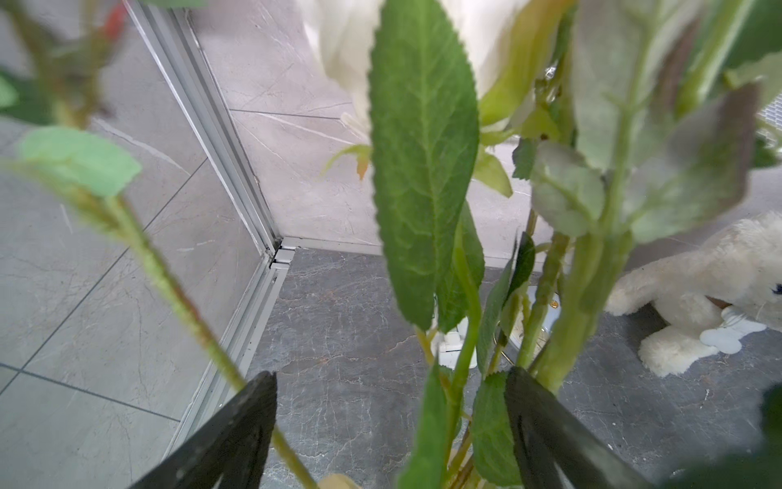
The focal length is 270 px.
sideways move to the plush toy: 345 millimeters to the right
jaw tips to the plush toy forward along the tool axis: 204 millimeters
